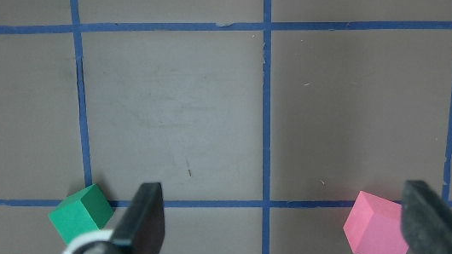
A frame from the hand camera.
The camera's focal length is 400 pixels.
### If the green cube at (x=84, y=211) slid straight away from the gripper, which way would it move across this image, right or left?
left

### Printed on a clear overhead transparency and flipped over, which side of the green cube at (x=84, y=211) would the pink cube at (x=372, y=224) show up on, left or right?
left

### Which way should the camera turn, left or right, for the pink cube at (x=372, y=224) to leave the frame before whatever is at the centre of the current view does?
left

